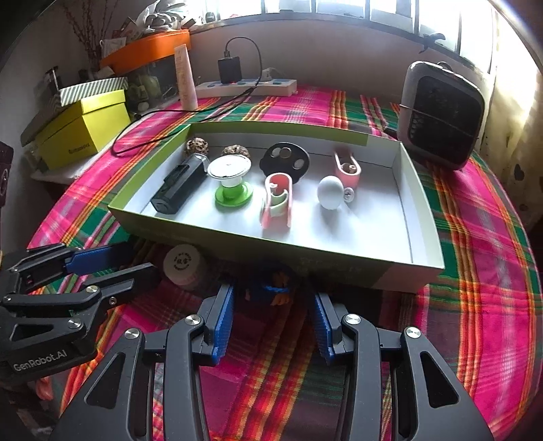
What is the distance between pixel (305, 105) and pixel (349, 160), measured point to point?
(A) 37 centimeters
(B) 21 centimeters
B
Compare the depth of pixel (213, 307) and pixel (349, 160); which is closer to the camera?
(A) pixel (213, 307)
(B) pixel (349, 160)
A
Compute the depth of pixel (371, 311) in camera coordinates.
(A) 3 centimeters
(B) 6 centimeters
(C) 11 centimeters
C
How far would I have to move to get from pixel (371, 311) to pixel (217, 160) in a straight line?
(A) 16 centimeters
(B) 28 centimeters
A
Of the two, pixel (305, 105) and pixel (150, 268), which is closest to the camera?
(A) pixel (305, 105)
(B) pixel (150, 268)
B
